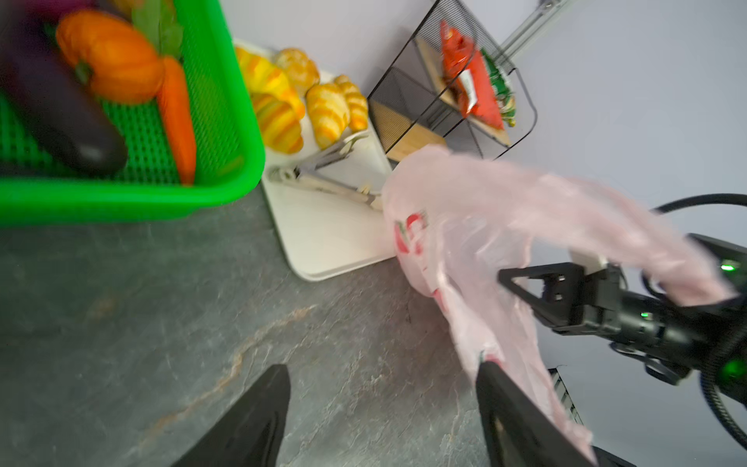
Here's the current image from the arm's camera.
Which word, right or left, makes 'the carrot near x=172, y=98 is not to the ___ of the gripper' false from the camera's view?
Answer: left
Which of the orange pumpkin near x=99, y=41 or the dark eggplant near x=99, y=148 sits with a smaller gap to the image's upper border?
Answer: the orange pumpkin
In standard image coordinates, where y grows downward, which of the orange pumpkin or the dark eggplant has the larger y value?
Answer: the dark eggplant
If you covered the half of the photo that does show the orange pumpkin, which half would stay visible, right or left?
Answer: right
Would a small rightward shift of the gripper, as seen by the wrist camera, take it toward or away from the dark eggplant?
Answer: away from
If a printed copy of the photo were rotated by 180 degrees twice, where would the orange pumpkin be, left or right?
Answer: left
